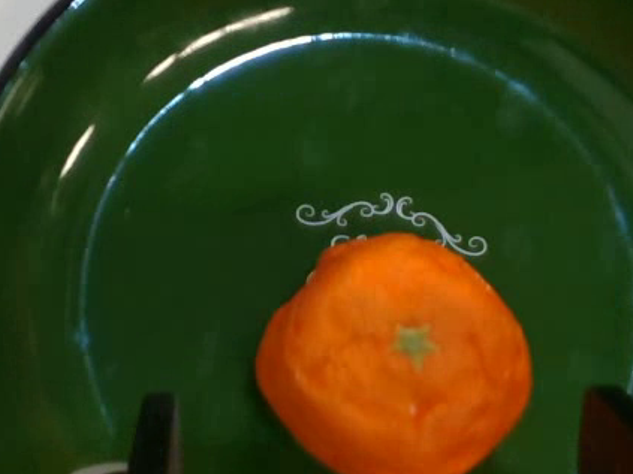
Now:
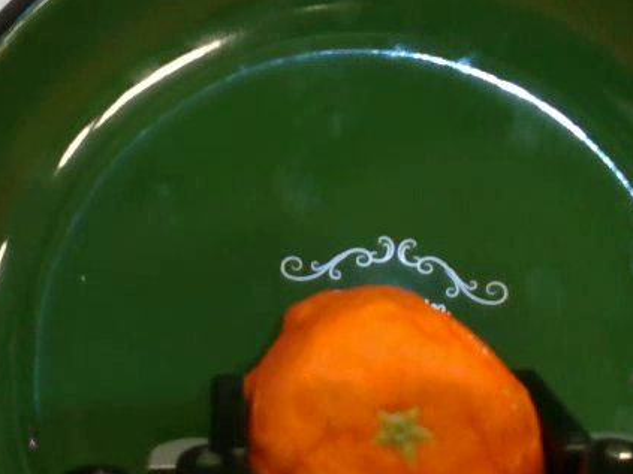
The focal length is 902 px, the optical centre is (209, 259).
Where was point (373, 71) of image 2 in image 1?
[384, 53]
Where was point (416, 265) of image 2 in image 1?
[411, 218]
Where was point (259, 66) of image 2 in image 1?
[289, 43]
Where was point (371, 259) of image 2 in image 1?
[373, 211]
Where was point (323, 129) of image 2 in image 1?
[340, 99]
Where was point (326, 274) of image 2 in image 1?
[334, 221]
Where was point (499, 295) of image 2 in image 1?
[479, 248]
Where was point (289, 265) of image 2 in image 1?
[303, 212]
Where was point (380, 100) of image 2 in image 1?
[390, 79]
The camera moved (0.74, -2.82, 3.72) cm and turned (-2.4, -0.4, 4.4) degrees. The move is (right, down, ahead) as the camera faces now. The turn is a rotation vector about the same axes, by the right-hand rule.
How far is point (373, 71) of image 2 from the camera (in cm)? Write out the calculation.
Match in image 1: (384, 53)
Lens distortion: small
Without the rotation = (384, 53) rotated by (2.4, 0.4, -4.4) degrees = (374, -1)
Shift in y = -1 - 71 = -72 px
Pixels from centre = -1 - 259 = -260 px
Depth = (focal length × move down - pixels from centre × move ahead) / shift = (902 × (-2.82) - (-260) × 3.72) / (-72) = (-2543.64 - (-967.2)) / (-72) = -1576.44 / (-72) = 21.9 cm
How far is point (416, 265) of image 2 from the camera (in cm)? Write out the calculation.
Match in image 1: (411, 218)
Lens distortion: small
Without the rotation = (411, 218) rotated by (2.4, 0.4, -4.4) degrees = (413, 164)
Shift in y = 164 - 265 = -101 px
Pixels from centre = 164 - 259 = -95 px
Depth = (focal length × move down - pixels from centre × move ahead) / shift = (902 × (-2.82) - (-95) × 3.72) / (-101) = (-2543.64 - (-353.4)) / (-101) = -2190.24 / (-101) = 21.7 cm
